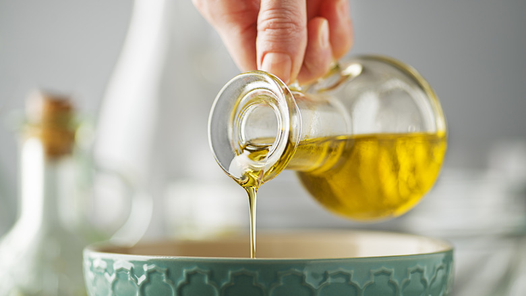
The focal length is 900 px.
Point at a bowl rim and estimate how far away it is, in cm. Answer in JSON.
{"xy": [113, 246], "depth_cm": 33.7}
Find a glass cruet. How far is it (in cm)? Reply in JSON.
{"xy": [336, 134], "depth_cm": 32.6}
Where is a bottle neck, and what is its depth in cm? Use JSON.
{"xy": [254, 128], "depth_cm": 30.3}
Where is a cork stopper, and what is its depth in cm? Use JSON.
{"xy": [51, 122], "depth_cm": 47.6}
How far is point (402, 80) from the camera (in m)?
0.358
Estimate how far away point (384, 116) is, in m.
0.346
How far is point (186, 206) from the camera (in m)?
0.592
